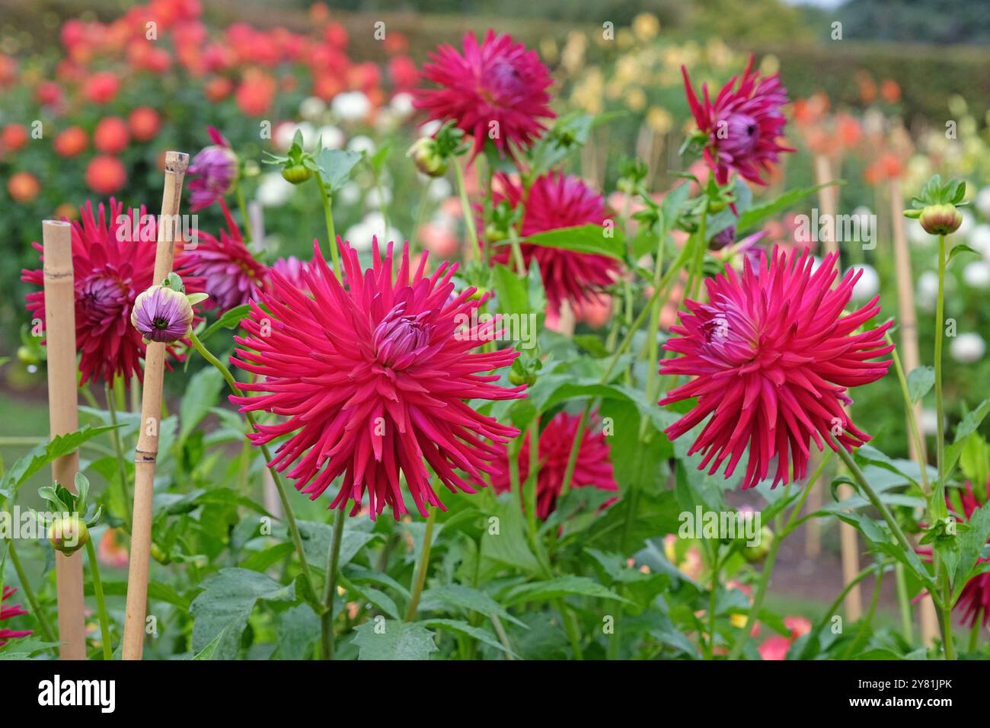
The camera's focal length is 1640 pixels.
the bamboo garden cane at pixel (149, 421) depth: 85.8 centimeters
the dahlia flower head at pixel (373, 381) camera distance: 82.9 centimeters
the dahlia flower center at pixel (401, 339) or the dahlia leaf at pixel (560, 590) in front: the dahlia flower center
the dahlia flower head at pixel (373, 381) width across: 14.7 centimeters
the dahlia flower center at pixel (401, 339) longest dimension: 3.5 centimeters
